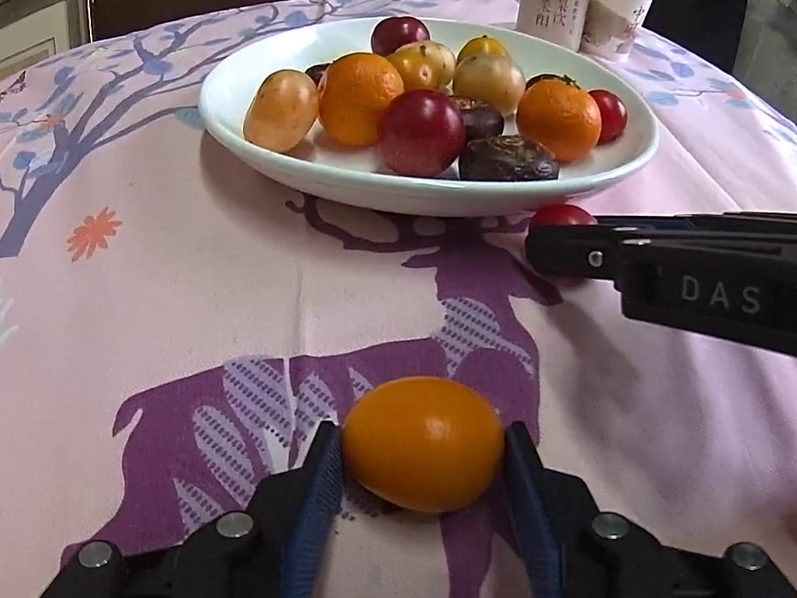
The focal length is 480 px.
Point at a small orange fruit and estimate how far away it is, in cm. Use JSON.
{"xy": [422, 442], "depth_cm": 10.1}
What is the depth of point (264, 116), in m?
0.19
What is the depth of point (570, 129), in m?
0.21
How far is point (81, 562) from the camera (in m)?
0.06
